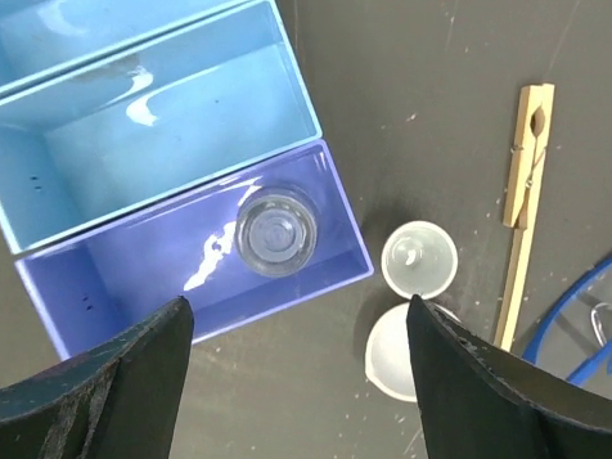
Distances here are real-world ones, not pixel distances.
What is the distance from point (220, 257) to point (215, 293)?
0.024 metres

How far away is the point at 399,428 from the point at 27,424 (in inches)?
12.44

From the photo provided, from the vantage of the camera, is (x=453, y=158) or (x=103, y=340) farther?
(x=453, y=158)

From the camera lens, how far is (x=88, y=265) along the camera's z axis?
1.034ft

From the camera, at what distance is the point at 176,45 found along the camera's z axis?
10.35 inches

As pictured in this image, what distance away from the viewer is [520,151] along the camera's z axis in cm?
31.5

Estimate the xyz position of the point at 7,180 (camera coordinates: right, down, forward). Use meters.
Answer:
(-0.155, -0.025, 0.262)

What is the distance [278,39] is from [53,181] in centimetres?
16.1

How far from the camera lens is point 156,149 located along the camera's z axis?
320mm

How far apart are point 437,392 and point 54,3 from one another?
32.5cm

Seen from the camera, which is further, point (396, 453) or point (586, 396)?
point (396, 453)

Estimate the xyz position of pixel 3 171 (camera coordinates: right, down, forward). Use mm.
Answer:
(-157, -30, 261)

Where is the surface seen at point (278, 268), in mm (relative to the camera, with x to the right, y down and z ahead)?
(-13, 18, 239)

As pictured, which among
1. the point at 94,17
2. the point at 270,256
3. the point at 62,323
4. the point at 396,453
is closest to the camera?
the point at 270,256

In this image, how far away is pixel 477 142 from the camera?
0.325 metres

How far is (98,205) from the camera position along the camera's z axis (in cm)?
32.3

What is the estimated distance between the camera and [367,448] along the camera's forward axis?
0.342m

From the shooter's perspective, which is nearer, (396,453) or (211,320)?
(211,320)

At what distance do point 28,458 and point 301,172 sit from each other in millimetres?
268

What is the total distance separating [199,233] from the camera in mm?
326

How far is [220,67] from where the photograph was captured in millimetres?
317

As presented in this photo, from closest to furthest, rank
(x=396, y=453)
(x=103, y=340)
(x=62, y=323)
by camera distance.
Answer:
1. (x=62, y=323)
2. (x=103, y=340)
3. (x=396, y=453)

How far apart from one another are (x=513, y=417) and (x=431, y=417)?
1.96 inches
